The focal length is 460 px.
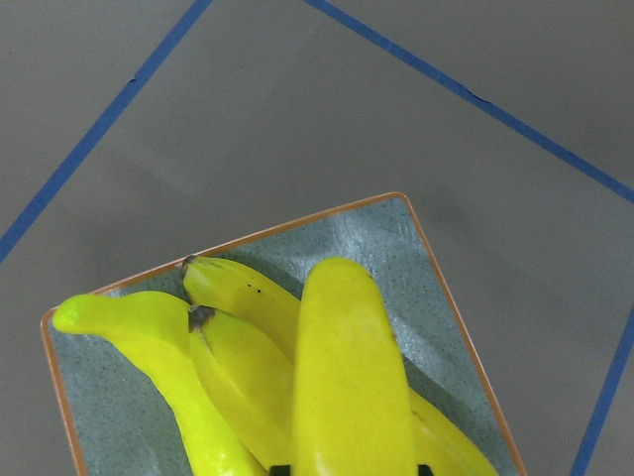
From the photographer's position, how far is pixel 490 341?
1.066ft

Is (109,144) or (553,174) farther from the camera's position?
(553,174)

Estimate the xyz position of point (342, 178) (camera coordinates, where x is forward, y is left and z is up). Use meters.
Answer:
(0.335, -0.018, 0.044)

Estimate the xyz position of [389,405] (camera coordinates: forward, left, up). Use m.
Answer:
(0.138, -0.022, -0.050)

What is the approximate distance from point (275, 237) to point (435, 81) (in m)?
0.198

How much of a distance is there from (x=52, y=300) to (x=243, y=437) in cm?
17.4

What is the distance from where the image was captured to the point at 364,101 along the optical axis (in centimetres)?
35.1

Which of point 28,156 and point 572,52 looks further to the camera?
point 572,52

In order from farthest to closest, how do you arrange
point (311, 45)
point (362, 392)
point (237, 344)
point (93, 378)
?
point (311, 45), point (93, 378), point (237, 344), point (362, 392)

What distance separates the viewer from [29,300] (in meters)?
0.288

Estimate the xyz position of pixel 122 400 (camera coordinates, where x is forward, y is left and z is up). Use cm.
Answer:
(23.6, 10.0, -8.2)

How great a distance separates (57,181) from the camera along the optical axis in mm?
306

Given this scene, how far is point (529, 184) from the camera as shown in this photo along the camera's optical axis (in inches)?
14.03

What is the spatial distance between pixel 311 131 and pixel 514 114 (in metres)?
0.166

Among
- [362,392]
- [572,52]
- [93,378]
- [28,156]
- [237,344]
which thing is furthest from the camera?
[572,52]

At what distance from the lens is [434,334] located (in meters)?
0.264

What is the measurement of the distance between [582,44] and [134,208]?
1.276ft

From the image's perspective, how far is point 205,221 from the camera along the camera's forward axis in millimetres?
314

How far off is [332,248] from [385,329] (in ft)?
0.359

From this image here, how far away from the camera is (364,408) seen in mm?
136

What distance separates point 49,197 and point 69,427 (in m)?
0.154

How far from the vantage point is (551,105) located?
37.4 cm
